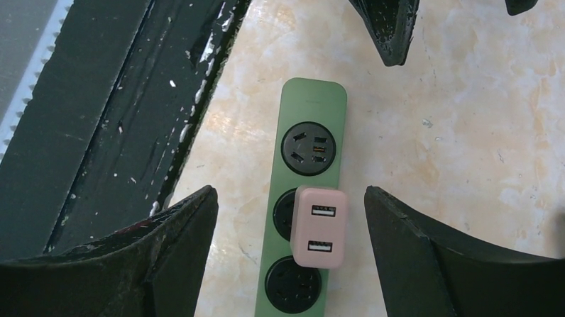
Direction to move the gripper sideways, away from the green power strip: left.
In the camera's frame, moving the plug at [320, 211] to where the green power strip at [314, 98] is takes 0.0 inches to the left, 2.6 inches up and 2.1 inches forward.
